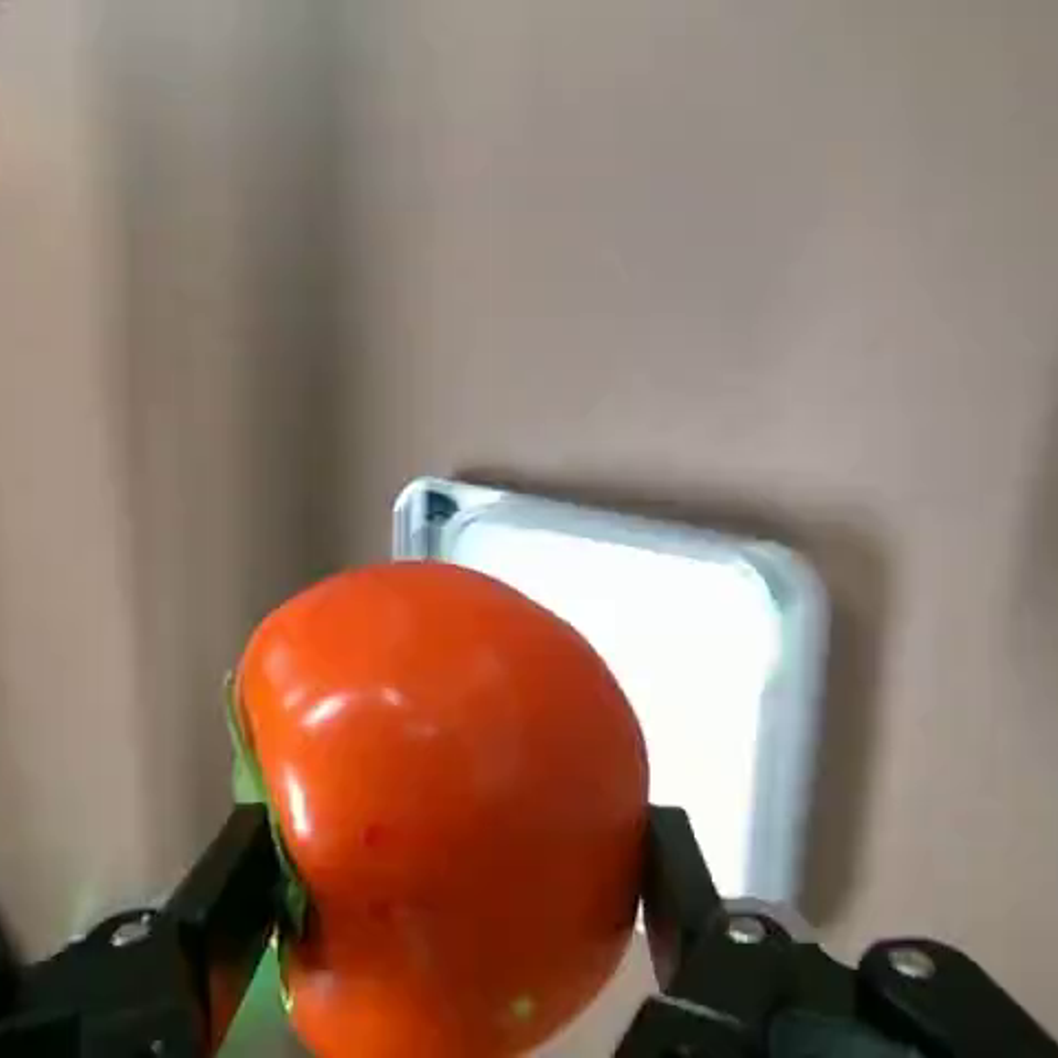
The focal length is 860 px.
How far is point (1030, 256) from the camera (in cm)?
22.3
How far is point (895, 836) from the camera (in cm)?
27.1
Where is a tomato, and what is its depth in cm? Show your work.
Pixel: (448, 739)
Edges: (280, 837), (647, 775)
Apparent size = sqrt((647 - 280)^2 + (837 - 775)^2) = 372 px
Real size: about 5.9 cm
Distance from the camera = focal length * real size / apparent size = 860 * 5.9 / 372 = 13.6 cm
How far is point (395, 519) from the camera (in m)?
0.397
